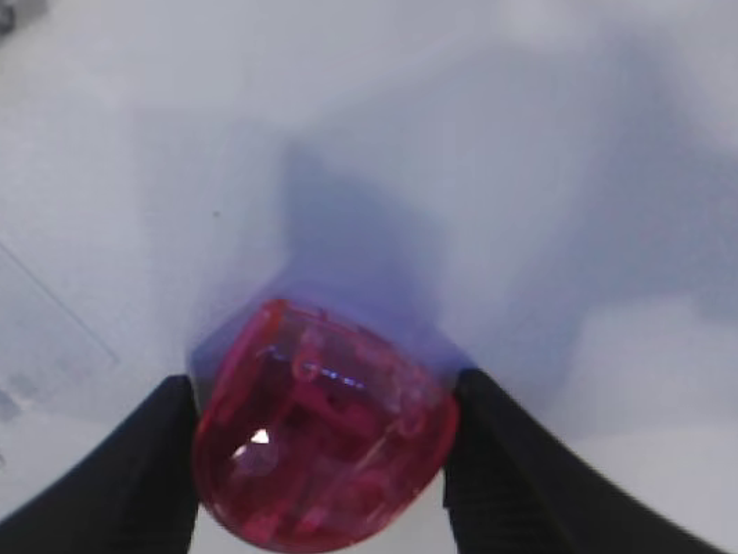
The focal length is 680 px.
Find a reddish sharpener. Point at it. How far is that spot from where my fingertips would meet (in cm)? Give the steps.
Where the fingertips would meet: pixel (318, 393), depth ≈ 12.1 cm
Reddish sharpener: pixel (324, 432), depth ≈ 10.4 cm
Forward = object depth - fingertip depth = 10.4 - 12.1 = -1.7 cm
Right of the fingertips ≈ 0.1 cm
Down from the fingertips ≈ 0.3 cm
Straight-line distance = sqrt(forward^2 + right^2 + down^2) = sqrt((-1.7)^2 + 0.1^2 + 0.3^2) = 1.7 cm
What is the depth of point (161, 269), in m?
0.11
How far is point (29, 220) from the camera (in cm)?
11.2
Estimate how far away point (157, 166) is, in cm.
10.5
